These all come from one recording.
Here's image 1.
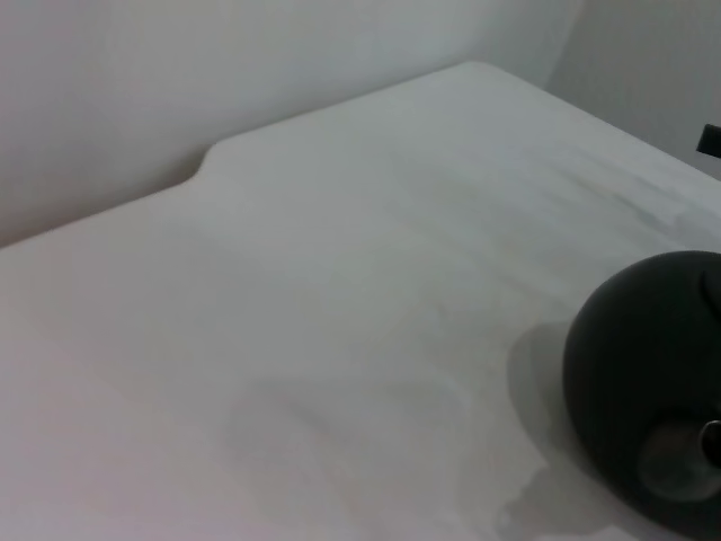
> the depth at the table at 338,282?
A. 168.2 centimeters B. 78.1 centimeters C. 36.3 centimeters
C.
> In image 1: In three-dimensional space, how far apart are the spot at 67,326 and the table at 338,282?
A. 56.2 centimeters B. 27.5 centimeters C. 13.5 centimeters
C.
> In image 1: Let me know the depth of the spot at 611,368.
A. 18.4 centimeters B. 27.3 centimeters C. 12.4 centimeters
B.
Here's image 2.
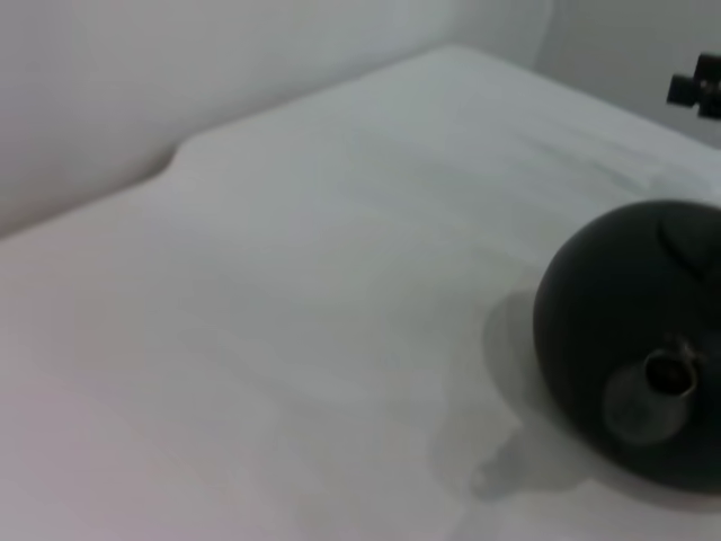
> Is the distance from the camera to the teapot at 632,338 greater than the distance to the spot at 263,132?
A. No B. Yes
A.
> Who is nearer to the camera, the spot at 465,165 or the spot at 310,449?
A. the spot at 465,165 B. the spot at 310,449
B.
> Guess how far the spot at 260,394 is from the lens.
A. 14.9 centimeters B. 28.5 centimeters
B.
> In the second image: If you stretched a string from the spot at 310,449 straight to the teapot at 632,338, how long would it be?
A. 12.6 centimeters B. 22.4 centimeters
A.
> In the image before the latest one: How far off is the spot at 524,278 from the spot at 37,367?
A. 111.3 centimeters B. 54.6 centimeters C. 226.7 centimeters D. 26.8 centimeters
D.
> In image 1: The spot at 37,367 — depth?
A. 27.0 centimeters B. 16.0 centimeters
A.
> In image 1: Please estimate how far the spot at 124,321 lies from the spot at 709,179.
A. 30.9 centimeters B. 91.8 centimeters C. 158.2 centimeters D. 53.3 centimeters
D.
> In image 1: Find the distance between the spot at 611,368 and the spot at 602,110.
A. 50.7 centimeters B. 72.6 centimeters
B.
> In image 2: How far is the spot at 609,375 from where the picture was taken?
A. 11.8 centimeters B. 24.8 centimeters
B.
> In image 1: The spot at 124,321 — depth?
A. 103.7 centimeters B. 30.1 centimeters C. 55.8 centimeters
B.
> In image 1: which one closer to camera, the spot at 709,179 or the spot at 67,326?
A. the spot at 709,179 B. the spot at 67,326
B.
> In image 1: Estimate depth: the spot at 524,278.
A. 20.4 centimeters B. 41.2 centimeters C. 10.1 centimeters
B.
